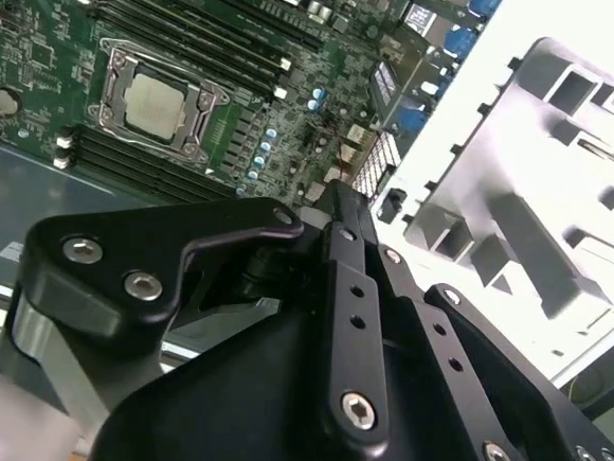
[request] How far is the spot at (345, 77) located from the spot at (305, 100), in cm? Return JSON.
[reply] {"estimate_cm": 3.5}
[request] What depth does the camera see the spot at (522, 294) at, in cm? Return JSON.
[reply] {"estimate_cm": 44.0}
[request] what is distance of the spot at (203, 20) to the camera
(Unit: cm) Return JSON.
[reply] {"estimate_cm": 30.1}
[request] At what distance from the camera does the spot at (345, 77) appear, in cm? Return JSON.
[reply] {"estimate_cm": 31.8}
[request] Determine whether the spot at (36, 163) is located at a distance greater than 20cm from the camera. Return JSON.
[reply] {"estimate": true}
[request] Give me the depth of the spot at (305, 100). (Unit: cm) Return JSON.
[reply] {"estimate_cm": 32.9}
[request] What is the distance between the camera and the spot at (149, 169), in cm? Return JSON.
[reply] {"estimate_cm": 36.6}
